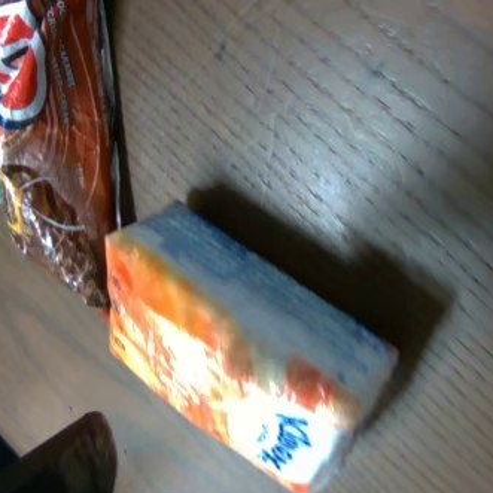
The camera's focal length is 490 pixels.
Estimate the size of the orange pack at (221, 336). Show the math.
True size ≈ 7.3 cm
Endpoints: (107, 258), (354, 427)
Size in the image = √((354 - 107)² + (427 - 258)²) = 299 px
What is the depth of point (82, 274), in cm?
15.2
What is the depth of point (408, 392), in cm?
12.6
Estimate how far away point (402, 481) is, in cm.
14.1
